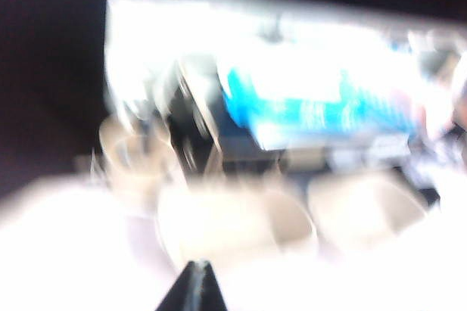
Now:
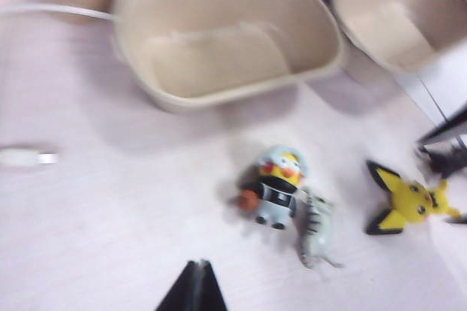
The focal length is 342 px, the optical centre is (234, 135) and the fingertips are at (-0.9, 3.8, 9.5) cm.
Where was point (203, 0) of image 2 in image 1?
[216, 202]
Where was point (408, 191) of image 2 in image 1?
out of view
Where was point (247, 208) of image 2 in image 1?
out of view
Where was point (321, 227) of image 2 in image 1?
out of view
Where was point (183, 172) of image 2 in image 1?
out of view
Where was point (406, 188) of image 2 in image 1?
out of view
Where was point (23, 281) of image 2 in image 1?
out of view
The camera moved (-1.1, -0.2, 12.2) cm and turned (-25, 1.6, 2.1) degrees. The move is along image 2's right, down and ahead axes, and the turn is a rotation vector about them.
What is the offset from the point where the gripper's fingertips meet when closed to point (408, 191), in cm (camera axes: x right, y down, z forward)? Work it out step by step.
In image 1: out of view, so can't triangulate
Estimated depth ≈ 28.4 cm
Right of the camera ≈ 14.3 cm
Down from the camera ≈ 4.6 cm
Offset = (right, down, depth) − fingertips = (14.3, 4.6, 28.4) − (-0.9, 3.8, 9.5) = (15.2, 0.8, 18.9) cm
Between the fingers? no
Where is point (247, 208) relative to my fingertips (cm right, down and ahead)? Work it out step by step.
In image 1: out of view, so can't triangulate
Estimated depth ≈ 24.8 cm
Right of the camera = (x − centre x) × depth ÷ focal length = (247 − 234) × 24.8 ÷ 342 = 0.9 cm
Down from the camera = (y − centre y) × depth ÷ focal length = (208 − 135) × 24.8 ÷ 342 = 5.3 cm
Offset = (right, down, depth) − fingertips = (0.9, 5.3, 24.8) − (-0.9, 3.8, 9.5) = (1.8, 1.5, 15.3) cm
Between the fingers? no
